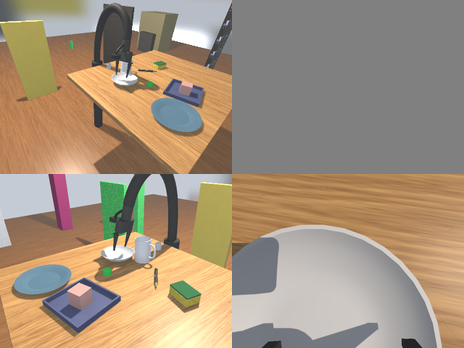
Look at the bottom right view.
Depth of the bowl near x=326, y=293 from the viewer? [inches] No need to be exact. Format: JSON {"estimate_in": 7}
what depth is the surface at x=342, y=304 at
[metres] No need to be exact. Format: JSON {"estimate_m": 0.16}
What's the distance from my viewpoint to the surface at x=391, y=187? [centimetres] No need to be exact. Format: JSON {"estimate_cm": 17}
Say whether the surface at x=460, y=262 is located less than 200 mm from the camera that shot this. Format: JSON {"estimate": true}
